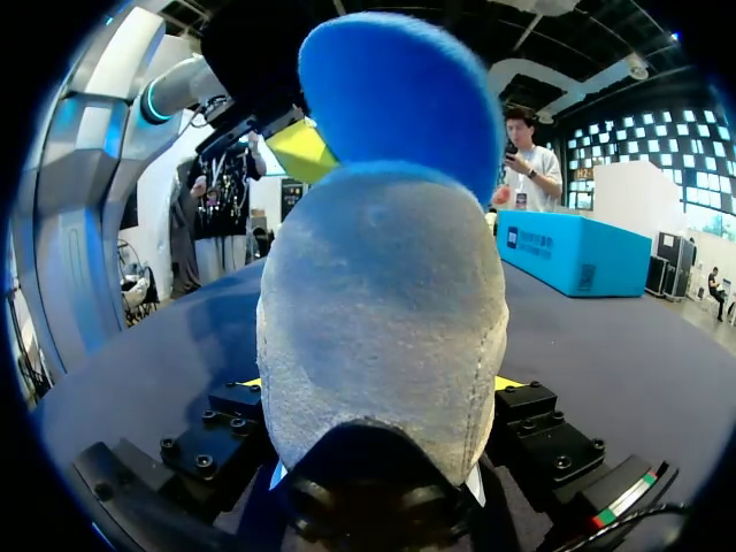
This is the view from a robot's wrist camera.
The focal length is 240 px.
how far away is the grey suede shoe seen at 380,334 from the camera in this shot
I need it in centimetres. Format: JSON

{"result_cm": 4.9}

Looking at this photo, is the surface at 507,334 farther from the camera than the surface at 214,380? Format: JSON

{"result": true}

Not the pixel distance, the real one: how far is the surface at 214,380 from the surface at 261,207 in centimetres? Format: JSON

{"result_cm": 400.3}

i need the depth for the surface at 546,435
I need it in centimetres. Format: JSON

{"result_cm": 5.1}

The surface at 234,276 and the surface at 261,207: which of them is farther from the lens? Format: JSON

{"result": "surface at 261,207"}

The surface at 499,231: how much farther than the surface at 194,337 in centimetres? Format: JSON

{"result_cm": 44.5}

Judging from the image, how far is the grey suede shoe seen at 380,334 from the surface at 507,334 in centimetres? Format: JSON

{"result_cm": 22.8}

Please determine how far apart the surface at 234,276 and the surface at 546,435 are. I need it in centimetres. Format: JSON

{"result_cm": 49.8}

